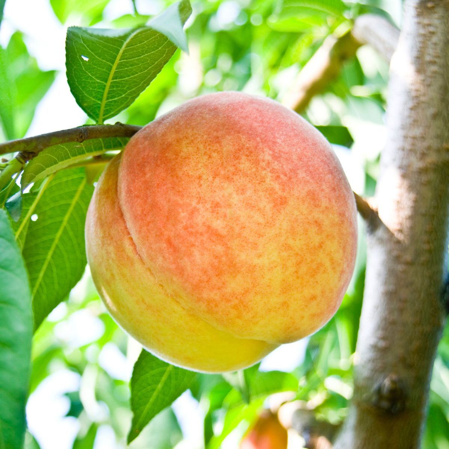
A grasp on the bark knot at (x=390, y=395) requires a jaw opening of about 0.013 m.
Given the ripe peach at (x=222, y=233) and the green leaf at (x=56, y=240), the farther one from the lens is the green leaf.
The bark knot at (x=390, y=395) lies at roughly 0.258 m from the camera.
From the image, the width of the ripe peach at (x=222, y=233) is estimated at 0.075 m.
